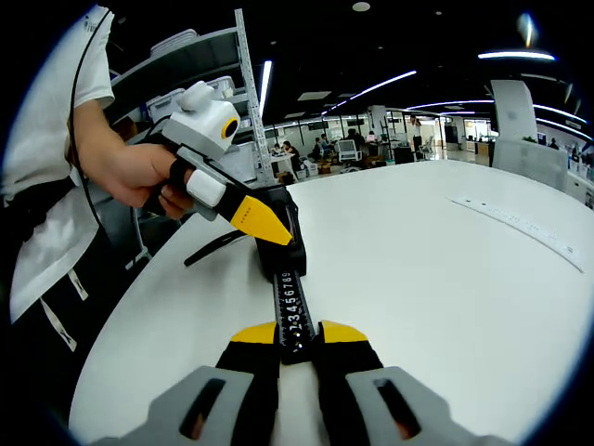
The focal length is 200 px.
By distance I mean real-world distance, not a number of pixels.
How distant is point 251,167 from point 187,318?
1191 mm

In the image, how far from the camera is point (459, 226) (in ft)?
0.651

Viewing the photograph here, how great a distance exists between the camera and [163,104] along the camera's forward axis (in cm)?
86.3

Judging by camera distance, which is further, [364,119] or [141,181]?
[364,119]

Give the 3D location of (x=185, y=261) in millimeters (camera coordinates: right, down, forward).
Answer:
(-168, 47, 248)

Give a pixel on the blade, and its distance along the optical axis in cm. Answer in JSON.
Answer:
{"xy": [290, 306], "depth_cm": 13.2}

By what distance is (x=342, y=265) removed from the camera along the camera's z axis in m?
0.190

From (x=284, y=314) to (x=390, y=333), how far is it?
7.3 cm

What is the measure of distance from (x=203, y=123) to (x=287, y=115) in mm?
5985

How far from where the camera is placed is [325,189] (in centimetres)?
50.6

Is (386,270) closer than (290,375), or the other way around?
(290,375)

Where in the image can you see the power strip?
(524,224)

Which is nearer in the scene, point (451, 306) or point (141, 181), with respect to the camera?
point (451, 306)

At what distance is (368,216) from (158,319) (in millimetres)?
310

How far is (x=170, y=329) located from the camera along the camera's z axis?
13.7 cm

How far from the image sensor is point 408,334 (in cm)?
10.1

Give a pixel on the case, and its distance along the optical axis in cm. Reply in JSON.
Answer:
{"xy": [286, 260], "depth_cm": 17.6}

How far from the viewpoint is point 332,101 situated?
16.078ft

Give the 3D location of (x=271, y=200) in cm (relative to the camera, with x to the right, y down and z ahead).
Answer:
(-2.7, -2.7, 18.1)

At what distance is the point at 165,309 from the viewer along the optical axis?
0.164 metres
